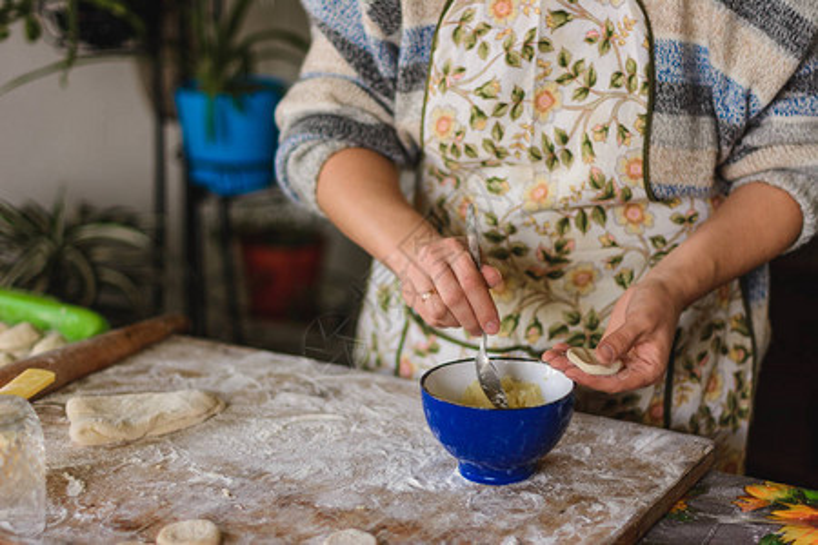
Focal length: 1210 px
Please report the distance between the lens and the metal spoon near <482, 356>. The depth is 1024 mm.
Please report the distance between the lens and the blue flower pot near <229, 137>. The depth is 1979 mm.
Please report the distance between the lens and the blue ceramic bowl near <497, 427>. The depth is 929 mm.
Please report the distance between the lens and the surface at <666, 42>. The depth is 1103 mm.
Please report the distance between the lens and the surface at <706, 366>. The depth is 1229 mm.
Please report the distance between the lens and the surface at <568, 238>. The depth is 1181 mm.
